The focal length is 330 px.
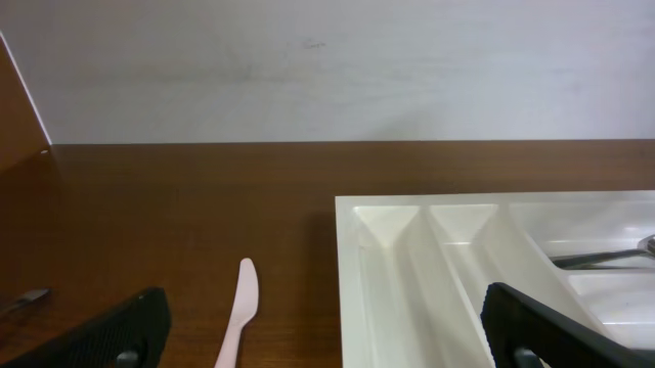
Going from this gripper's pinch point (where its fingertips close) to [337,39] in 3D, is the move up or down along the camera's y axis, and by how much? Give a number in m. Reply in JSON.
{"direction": "up", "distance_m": 0.269}

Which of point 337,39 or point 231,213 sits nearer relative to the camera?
point 231,213

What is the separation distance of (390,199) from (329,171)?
0.579 ft

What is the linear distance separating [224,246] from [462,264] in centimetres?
25.5

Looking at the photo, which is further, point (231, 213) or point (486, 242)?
point (231, 213)

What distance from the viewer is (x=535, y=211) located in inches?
13.87

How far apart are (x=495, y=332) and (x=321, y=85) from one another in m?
0.527

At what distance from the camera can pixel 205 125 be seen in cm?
60.3

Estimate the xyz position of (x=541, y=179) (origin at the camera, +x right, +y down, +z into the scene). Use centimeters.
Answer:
(31.3, -0.8, 48.5)

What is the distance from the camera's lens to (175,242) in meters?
0.374

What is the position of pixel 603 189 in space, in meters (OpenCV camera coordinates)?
(0.384, 0.007, 0.460)

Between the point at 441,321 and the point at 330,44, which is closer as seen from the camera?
the point at 441,321

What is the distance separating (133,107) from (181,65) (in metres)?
0.124

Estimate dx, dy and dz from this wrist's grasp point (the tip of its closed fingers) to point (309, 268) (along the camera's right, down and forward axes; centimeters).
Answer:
(-1.9, 5.1, 24.2)

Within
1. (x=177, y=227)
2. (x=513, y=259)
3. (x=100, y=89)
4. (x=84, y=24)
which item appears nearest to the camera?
(x=513, y=259)

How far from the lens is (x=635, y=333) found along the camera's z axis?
0.268 m

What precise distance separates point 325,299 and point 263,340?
6.5 cm

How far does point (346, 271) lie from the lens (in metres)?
0.265

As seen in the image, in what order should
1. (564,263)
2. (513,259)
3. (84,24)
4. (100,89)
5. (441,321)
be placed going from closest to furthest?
1. (441,321)
2. (513,259)
3. (564,263)
4. (84,24)
5. (100,89)

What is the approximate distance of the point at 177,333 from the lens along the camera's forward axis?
27.4 centimetres

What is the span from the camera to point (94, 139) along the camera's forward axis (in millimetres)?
620

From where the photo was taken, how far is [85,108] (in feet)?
1.940

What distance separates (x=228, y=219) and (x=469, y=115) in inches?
17.68

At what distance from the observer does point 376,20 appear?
1.708ft

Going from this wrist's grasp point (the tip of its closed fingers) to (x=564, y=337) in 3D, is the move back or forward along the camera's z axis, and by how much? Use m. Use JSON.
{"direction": "back", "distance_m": 0.031}

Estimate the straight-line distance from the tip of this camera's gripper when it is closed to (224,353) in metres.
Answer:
0.205

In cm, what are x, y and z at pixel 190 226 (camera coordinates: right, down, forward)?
(-16.7, 5.0, 40.0)
